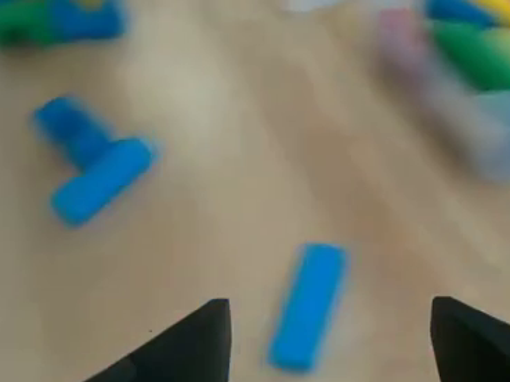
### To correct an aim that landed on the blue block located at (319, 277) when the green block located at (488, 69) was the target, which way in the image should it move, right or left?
Right

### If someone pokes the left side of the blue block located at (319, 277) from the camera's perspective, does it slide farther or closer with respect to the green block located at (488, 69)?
Closer

